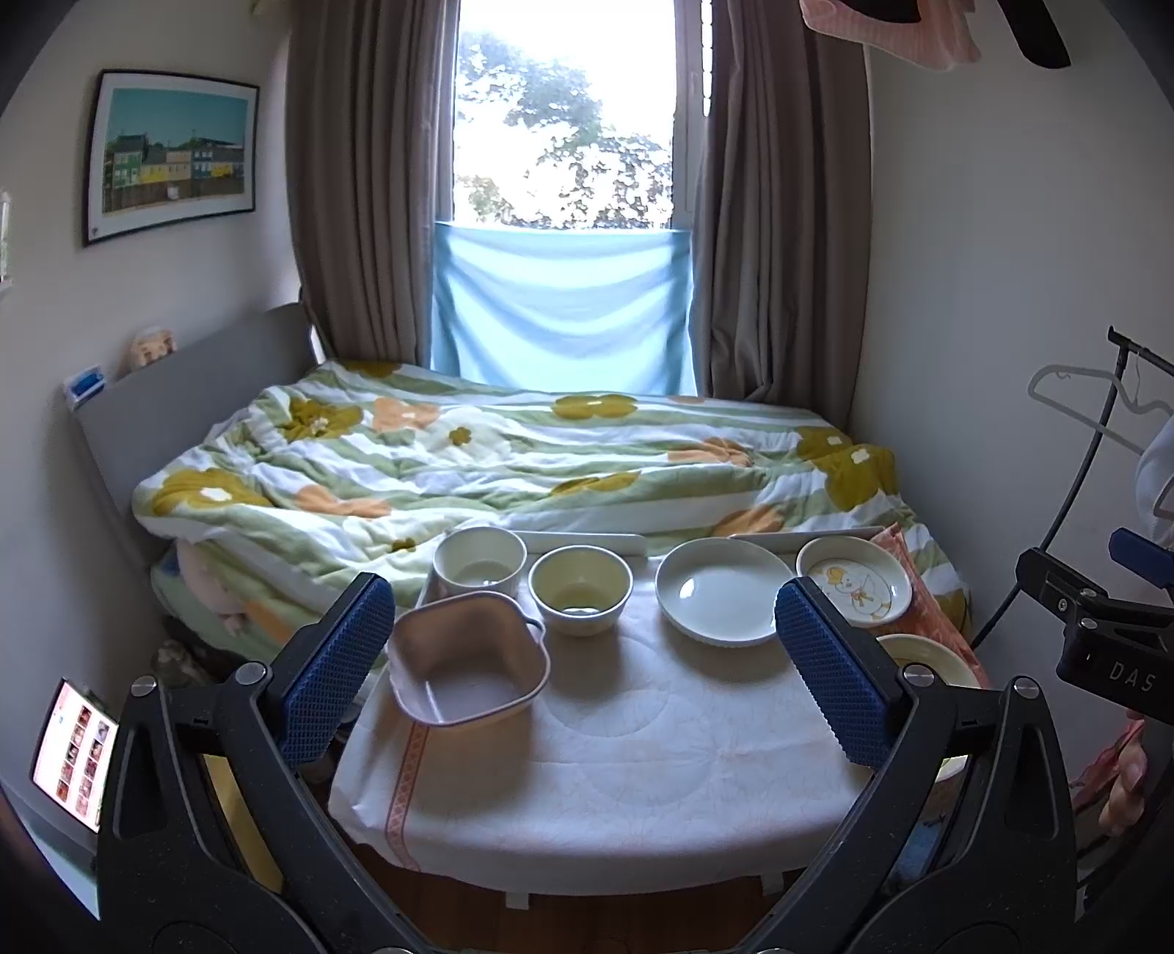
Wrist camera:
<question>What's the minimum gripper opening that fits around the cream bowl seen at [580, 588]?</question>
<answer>4.4 inches.</answer>
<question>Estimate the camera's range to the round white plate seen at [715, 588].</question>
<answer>21.2 inches.</answer>
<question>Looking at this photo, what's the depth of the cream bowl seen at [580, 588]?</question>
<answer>20.5 inches.</answer>
